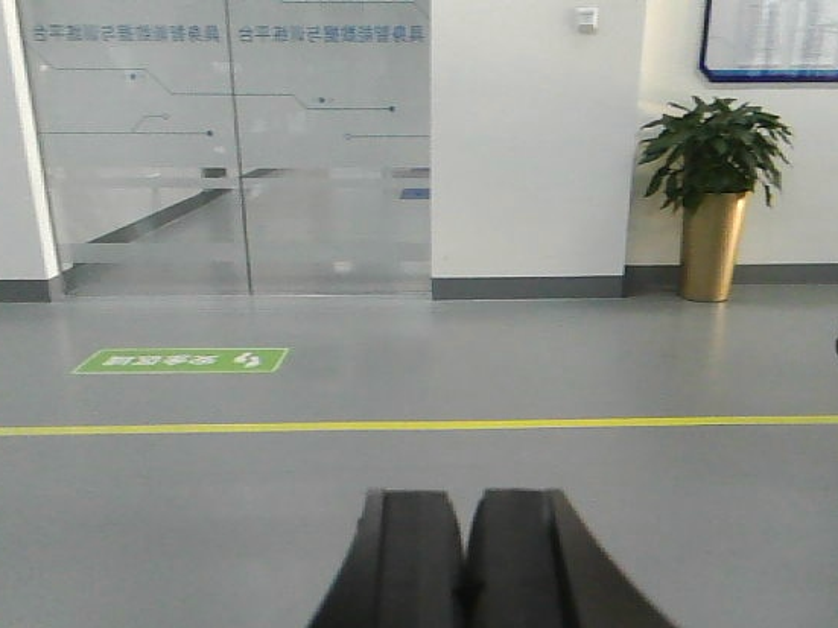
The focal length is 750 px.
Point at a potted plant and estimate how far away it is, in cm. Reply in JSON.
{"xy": [717, 151], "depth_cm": 324.2}
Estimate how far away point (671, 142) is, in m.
3.329
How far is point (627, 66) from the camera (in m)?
3.307
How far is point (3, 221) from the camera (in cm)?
344.6
